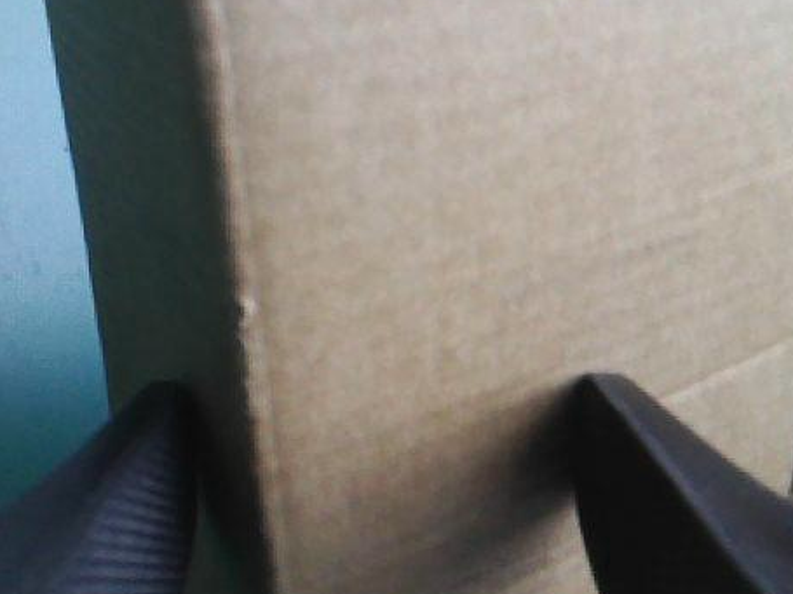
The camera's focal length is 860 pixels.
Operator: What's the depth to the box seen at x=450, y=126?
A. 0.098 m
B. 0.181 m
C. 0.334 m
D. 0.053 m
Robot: A.
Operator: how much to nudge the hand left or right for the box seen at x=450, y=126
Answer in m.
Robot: Right: 0.006 m
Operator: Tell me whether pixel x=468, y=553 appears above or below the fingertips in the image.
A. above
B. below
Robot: B.
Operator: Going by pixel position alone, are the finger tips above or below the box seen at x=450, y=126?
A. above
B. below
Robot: B.
